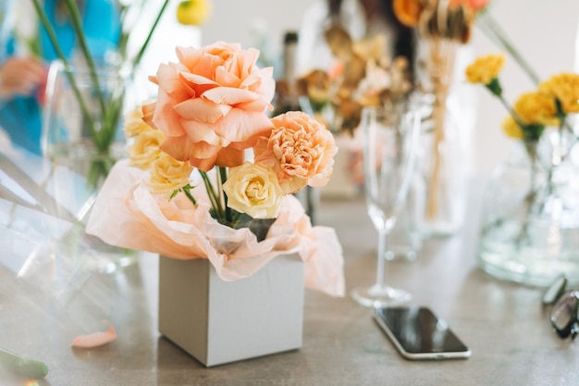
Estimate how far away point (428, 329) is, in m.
0.742
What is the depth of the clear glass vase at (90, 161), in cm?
90.7
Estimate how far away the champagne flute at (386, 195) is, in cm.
89.0
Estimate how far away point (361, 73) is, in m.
1.159
